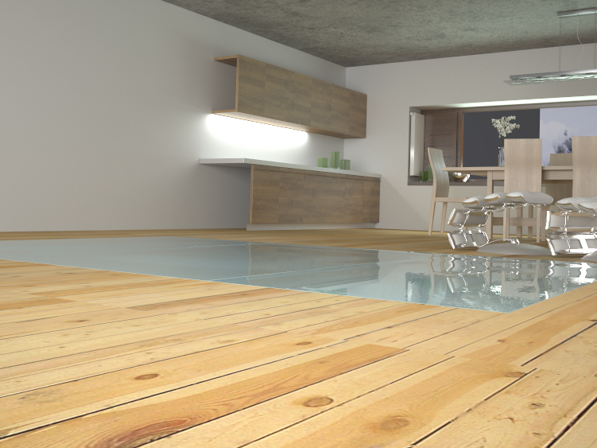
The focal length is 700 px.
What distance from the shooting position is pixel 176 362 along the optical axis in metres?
1.25

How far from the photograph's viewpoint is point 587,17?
760 cm

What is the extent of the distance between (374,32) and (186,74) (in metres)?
2.39

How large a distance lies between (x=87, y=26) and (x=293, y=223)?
3.38 meters

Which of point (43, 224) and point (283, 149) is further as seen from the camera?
point (283, 149)

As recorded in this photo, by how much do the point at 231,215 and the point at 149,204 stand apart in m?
1.38

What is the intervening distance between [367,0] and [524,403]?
6.71 metres

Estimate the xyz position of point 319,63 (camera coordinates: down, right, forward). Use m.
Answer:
(-2.33, 0.31, 10.11)

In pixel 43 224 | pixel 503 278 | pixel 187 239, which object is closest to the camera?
pixel 503 278

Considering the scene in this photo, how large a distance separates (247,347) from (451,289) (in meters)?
1.30

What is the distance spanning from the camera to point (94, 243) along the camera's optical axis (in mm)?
4650

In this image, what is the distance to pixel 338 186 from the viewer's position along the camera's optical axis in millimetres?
9417

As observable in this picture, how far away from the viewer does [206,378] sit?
3.75 ft

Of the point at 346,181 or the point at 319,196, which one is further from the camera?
the point at 346,181

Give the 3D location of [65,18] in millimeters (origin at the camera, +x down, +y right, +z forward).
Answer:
(-1896, -2154, 6449)

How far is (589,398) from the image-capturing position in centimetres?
108

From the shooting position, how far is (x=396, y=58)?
393 inches

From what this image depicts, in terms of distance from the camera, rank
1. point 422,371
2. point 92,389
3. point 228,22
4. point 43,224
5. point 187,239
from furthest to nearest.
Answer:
point 228,22
point 43,224
point 187,239
point 422,371
point 92,389

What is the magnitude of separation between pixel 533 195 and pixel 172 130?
165 inches

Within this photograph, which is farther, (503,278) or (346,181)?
(346,181)

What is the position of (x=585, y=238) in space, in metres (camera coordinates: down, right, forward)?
(0.09, 1.91, 4.69)

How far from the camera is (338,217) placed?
31.0 feet

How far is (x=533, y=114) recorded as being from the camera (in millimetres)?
9594
